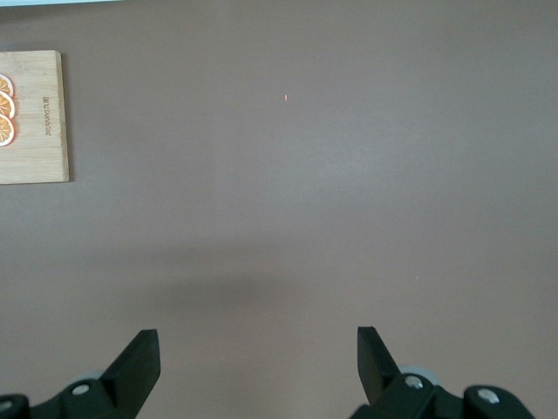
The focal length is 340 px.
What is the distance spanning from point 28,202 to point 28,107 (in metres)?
0.18

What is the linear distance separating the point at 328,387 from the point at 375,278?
23.0cm

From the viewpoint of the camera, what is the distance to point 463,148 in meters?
0.61

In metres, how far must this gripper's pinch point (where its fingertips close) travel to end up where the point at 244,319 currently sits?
0.50

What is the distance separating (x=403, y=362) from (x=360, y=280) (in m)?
0.18

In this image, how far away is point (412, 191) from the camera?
0.62 m

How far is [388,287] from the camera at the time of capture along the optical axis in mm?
631

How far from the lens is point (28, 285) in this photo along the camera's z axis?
2.127 ft

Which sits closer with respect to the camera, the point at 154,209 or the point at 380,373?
the point at 380,373

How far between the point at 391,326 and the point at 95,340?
573 mm

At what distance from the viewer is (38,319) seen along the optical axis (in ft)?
2.14

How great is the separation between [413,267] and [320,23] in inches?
18.82

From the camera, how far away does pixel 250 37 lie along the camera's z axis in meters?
0.61

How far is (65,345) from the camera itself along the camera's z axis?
2.145 feet

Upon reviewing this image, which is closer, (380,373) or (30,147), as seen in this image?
(380,373)

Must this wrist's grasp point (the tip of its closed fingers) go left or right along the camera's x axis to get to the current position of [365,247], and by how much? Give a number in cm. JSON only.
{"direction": "right", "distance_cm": 16.8}

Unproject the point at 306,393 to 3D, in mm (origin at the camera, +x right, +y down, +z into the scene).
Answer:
(49, 352, 647)

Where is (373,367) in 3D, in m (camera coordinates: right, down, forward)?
(0.034, 0.058, 0.124)

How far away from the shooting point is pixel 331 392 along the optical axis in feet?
2.12

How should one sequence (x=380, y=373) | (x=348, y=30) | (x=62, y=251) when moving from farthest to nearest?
1. (x=62, y=251)
2. (x=348, y=30)
3. (x=380, y=373)

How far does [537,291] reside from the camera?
0.62m

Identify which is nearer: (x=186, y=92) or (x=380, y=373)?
(x=380, y=373)

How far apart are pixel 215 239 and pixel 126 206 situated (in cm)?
18.0

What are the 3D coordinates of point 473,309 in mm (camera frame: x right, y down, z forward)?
(362, 185, 629)

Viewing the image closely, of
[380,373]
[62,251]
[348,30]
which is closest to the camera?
[380,373]

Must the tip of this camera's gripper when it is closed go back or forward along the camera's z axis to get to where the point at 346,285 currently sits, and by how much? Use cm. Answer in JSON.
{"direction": "forward", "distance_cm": 46.9}

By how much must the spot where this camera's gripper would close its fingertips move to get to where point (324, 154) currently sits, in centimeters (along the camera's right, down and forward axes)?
(9.0, -16.4, 45.5)
